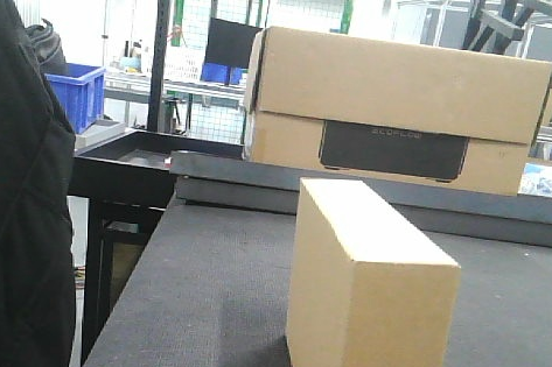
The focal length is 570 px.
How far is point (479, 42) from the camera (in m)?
1.897
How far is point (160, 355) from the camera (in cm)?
47.9
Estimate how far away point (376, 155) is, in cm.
98.6
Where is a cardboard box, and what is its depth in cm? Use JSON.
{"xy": [368, 107], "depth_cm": 95.5}
